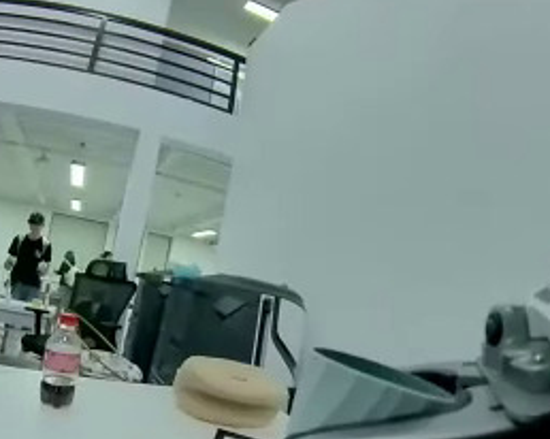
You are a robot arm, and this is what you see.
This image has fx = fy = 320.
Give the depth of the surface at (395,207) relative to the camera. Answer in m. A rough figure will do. The surface at (395,207) is at a depth of 1.70 m.
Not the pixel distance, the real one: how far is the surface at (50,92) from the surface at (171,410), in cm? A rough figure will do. In the real scene, the surface at (50,92) and the surface at (171,410) are separated by 308 cm, point to point.
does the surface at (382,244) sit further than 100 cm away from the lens Yes
